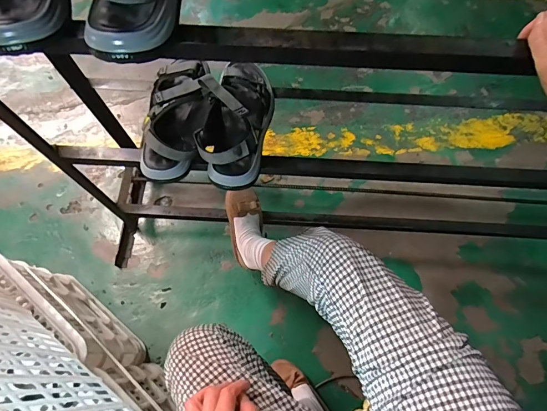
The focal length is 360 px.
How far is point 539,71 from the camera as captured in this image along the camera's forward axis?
393 millimetres

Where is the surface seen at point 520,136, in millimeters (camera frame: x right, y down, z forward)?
(821, -228, 1212)

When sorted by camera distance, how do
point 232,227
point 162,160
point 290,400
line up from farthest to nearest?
point 232,227 > point 162,160 > point 290,400

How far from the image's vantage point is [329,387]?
2.964 feet

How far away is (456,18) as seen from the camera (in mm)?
1411

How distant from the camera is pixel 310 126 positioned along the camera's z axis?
118.6 centimetres

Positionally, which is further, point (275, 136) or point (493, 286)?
point (275, 136)

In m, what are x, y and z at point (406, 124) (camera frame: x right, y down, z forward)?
(0.439, -0.266, 1.198)

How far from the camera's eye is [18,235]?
1.049 metres

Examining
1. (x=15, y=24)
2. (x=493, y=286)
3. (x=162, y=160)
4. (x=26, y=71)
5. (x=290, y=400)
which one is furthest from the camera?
(x=26, y=71)

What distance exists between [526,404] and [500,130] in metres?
0.817

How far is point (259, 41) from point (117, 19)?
0.150 m

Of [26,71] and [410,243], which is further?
[26,71]

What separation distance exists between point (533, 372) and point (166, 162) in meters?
1.004

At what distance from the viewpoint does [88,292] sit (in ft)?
3.240

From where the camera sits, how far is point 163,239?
105.2 cm

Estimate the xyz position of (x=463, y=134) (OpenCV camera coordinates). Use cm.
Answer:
(62.5, -23.3, 119.8)

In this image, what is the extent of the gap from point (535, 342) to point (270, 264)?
75.3 cm

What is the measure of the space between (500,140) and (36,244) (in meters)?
1.474

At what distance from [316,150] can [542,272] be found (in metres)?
0.719

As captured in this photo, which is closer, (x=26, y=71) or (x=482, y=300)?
(x=482, y=300)

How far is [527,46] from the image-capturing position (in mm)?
398

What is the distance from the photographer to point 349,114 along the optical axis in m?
1.201
